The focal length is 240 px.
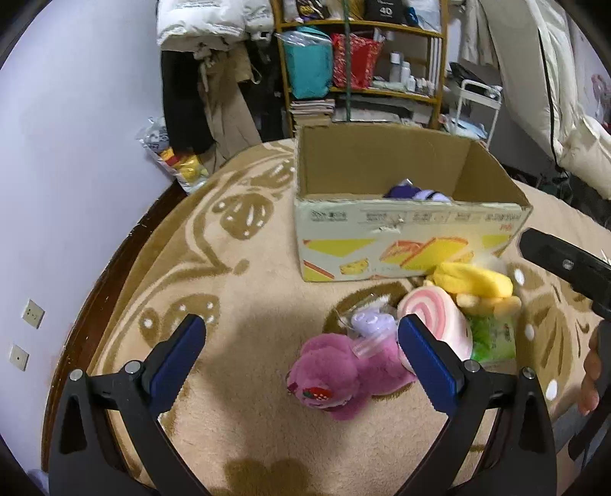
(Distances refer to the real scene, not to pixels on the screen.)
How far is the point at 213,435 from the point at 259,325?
0.124 m

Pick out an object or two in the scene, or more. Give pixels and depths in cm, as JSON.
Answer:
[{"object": "open cardboard box", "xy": [412, 244], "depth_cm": 19.6}, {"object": "cluttered shelf", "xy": [359, 69], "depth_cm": 73.8}, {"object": "magenta plush", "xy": [340, 374], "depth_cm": 15.1}, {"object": "beige patterned carpet", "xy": [229, 298], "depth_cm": 25.1}, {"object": "yellow plush", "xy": [474, 284], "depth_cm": 15.0}]

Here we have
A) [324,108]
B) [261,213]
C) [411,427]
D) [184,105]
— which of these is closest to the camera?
[411,427]

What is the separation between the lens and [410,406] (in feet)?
0.541

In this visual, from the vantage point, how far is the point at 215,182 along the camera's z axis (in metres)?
0.437

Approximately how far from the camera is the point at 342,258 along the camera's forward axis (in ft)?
0.698

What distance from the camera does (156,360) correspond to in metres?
0.066

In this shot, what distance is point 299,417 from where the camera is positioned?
16.8cm

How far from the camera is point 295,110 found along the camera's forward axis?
91.9cm

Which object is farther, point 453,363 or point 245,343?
point 245,343

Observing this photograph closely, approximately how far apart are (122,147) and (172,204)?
1.446 ft

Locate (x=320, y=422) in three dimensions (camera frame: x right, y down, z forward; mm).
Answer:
(16, 151, 165)

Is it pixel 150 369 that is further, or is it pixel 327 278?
pixel 327 278

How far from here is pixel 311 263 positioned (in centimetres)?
22.0

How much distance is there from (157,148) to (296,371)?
103.9 cm

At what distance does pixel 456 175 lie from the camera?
28.6cm

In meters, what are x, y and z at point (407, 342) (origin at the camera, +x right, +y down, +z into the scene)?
(0.049, 0.044, 0.097)

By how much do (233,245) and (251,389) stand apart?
187mm
